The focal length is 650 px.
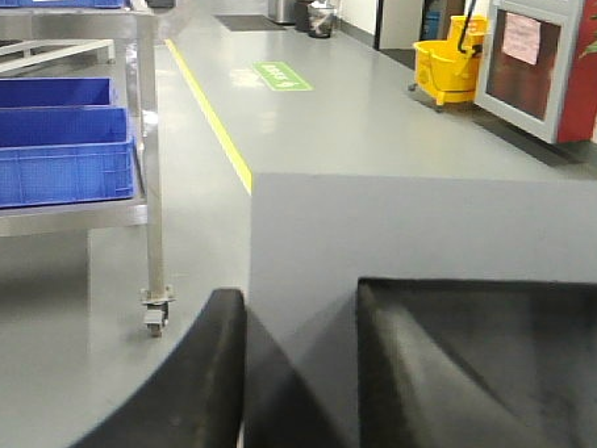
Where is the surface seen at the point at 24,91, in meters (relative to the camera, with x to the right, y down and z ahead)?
(-0.901, -0.438, 2.121)

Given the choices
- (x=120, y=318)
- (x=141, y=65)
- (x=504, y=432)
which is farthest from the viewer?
(x=120, y=318)

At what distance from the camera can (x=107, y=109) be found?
1.925 meters

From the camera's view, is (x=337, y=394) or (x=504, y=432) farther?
(x=337, y=394)

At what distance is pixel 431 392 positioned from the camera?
85 millimetres

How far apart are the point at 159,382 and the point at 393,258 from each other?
57 millimetres

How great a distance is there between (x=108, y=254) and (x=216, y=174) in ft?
2.549

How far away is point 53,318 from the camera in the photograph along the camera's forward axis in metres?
1.911

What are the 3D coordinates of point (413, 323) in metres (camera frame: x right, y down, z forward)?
(0.018, 0.016, 0.104)

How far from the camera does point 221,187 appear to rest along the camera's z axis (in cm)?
276.2

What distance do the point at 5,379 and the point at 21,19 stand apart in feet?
2.933

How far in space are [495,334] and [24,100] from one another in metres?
2.252

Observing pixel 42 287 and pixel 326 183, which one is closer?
pixel 326 183

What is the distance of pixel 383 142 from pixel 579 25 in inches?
41.61

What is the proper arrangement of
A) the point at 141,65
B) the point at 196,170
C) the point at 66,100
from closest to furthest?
1. the point at 141,65
2. the point at 66,100
3. the point at 196,170

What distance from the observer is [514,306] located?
130 mm

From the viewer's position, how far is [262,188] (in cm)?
13.1

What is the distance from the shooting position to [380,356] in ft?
0.328

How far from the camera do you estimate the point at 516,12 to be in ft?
10.661

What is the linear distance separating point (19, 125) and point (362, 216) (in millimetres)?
1954

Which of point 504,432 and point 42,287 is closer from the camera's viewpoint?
point 504,432

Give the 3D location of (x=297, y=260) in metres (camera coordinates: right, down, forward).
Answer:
(0.000, 0.007, 0.126)

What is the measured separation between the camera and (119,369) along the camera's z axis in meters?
1.732
